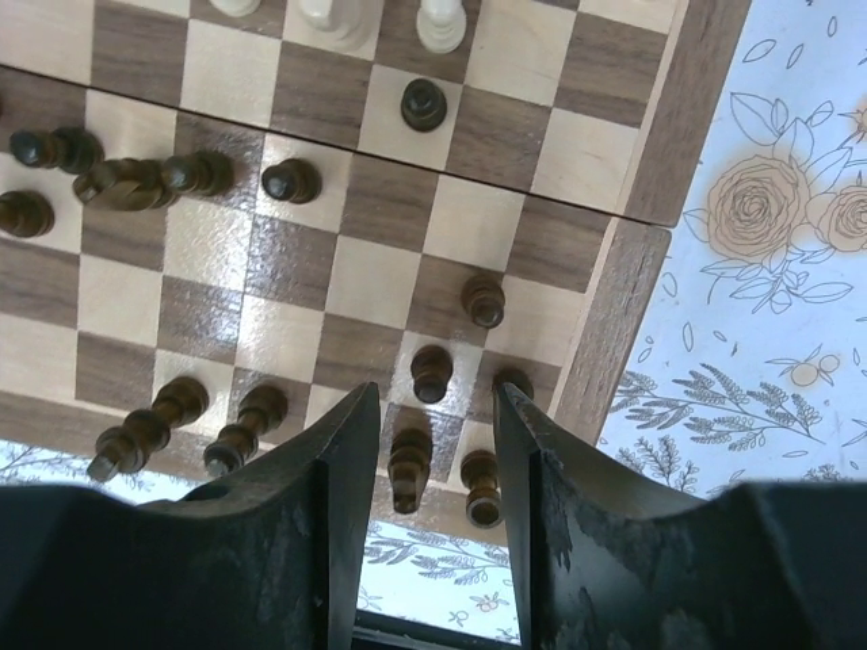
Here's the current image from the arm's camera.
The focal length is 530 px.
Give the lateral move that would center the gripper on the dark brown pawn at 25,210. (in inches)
Left: 5.5in.
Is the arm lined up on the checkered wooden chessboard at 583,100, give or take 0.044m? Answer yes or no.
No.
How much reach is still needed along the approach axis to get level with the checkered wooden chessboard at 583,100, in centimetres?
9.1cm.
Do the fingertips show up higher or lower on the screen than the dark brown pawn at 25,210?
Lower.
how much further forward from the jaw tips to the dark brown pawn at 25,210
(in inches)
2.6in.
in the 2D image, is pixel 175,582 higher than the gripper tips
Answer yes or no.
No.
